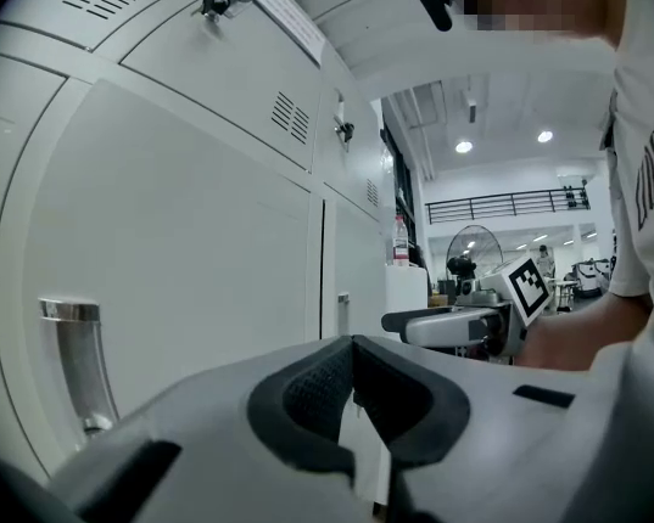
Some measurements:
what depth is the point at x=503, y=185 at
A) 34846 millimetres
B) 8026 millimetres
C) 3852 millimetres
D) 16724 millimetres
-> C
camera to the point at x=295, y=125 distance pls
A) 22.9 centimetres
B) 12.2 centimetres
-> A
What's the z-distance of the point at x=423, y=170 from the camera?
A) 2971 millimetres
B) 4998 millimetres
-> B
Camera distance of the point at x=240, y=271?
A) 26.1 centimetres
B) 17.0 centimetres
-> B
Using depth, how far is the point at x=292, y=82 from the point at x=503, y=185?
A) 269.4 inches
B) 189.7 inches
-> A
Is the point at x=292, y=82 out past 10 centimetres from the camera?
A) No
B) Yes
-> B
